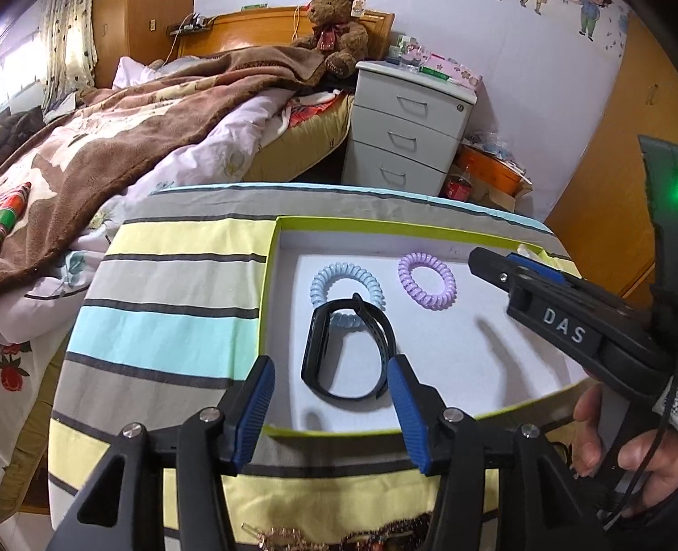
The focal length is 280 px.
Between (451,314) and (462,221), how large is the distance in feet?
0.459

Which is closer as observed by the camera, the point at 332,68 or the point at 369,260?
the point at 369,260

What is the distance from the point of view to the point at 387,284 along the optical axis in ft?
0.701

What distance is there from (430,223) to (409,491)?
24.7 centimetres

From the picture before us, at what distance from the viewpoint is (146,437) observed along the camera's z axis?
0.191 feet

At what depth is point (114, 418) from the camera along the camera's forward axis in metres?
0.115

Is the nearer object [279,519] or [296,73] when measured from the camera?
[279,519]

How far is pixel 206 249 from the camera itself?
0.703ft

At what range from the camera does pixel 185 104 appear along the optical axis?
0.599m

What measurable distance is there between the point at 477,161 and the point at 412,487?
1.169 meters

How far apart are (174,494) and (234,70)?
3.806ft

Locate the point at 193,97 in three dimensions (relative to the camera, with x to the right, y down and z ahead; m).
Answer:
(-0.442, -0.562, 0.632)

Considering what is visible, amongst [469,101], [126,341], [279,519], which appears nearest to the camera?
[279,519]

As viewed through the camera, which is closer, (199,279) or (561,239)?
(199,279)

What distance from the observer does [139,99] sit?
70.6 centimetres

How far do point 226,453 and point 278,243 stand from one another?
0.162m

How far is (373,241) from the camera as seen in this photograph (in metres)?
0.225

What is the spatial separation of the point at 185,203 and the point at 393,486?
0.305 metres

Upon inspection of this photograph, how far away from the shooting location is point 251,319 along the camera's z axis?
180mm

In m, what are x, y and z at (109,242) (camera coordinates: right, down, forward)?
(-0.334, -0.055, 0.295)

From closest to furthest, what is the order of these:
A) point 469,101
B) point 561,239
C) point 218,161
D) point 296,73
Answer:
point 218,161 < point 469,101 < point 296,73 < point 561,239

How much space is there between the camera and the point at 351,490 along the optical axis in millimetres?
120

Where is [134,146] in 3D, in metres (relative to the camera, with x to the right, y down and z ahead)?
(-0.423, -0.280, 0.411)
